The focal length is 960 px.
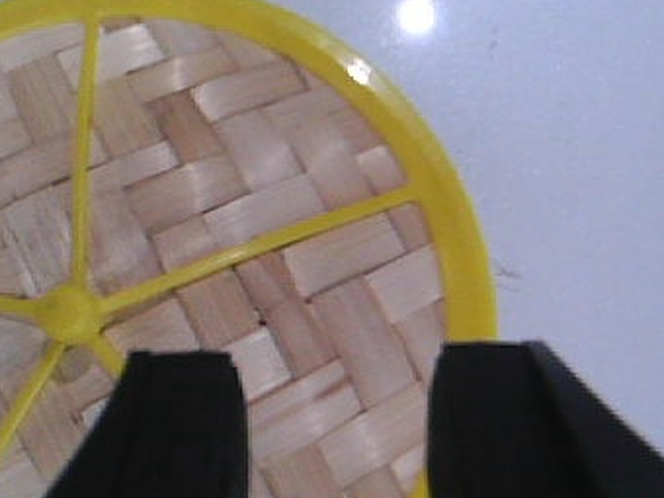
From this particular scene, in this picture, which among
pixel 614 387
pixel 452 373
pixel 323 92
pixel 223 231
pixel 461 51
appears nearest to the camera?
pixel 452 373

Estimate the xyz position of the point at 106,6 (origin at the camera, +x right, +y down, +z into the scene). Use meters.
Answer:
(-0.069, -0.074, 0.287)

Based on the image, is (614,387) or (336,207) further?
(614,387)

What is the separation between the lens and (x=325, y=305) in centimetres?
25.8

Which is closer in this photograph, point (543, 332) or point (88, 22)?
point (88, 22)

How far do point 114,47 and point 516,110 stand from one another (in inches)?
8.21

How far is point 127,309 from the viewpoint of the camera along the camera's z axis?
249 millimetres

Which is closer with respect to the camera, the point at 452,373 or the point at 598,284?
the point at 452,373

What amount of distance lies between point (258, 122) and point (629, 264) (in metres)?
0.207

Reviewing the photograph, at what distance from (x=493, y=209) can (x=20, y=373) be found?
0.233 metres

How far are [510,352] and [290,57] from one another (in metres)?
0.185

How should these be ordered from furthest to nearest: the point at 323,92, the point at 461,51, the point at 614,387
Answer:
the point at 461,51
the point at 614,387
the point at 323,92

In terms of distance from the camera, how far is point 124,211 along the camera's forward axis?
25.7 cm

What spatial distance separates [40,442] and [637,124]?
0.967 feet

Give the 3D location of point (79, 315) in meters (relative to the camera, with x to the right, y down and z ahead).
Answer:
(-0.064, 0.017, 0.245)

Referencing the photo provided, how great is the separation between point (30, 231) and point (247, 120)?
66 mm

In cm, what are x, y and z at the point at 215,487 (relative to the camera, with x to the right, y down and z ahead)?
(-1.0, 2.1, 8.9)

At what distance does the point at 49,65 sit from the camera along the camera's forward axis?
0.276m

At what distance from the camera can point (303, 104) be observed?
10.89 inches

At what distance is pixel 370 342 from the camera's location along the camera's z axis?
0.849 feet

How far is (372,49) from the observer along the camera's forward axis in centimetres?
43.5

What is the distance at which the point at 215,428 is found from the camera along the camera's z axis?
9.8 centimetres

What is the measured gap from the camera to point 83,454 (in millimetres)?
95
